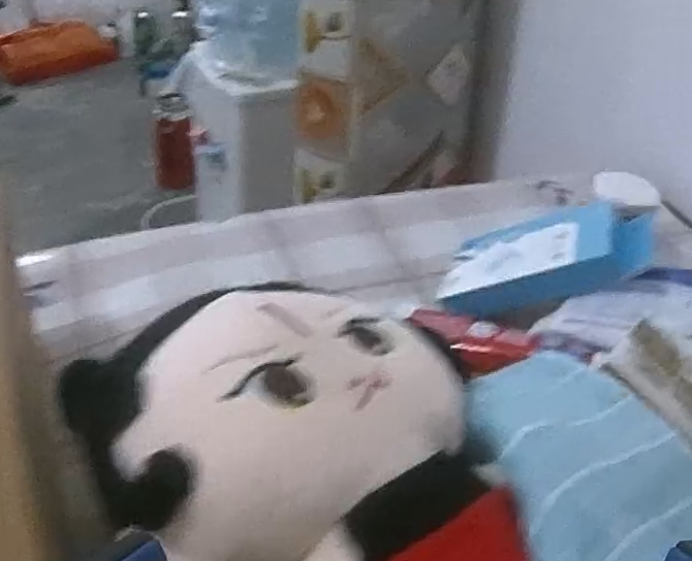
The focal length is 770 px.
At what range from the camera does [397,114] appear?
0.80m

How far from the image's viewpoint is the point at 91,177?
5.098 feet

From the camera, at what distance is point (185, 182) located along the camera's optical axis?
4.876 feet

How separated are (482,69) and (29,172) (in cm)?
110.0

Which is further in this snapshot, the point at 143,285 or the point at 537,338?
the point at 143,285

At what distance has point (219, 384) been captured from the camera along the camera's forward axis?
0.866 feet

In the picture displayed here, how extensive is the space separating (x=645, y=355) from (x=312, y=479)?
196mm

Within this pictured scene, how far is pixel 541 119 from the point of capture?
0.79 metres

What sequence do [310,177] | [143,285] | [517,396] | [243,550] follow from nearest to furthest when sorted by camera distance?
[243,550]
[517,396]
[143,285]
[310,177]

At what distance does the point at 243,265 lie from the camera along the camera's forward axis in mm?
510

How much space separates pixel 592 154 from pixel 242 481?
58.1cm

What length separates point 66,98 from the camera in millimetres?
1956

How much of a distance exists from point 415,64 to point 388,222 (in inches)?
11.22

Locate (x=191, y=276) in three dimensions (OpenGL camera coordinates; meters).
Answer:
(-0.100, 0.003, -0.499)

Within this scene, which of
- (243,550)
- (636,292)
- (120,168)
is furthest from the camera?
(120,168)

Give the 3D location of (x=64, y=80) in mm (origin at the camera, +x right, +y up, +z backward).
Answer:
(-802, 578, -2063)

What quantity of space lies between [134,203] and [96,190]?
0.11 metres

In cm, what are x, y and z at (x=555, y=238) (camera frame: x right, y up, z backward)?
(12.3, 2.6, -44.7)

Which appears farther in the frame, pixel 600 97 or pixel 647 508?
pixel 600 97

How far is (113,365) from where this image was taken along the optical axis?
0.947ft

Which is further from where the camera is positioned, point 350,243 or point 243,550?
point 350,243

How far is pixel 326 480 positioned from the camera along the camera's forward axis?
249mm

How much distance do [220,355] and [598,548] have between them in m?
0.15
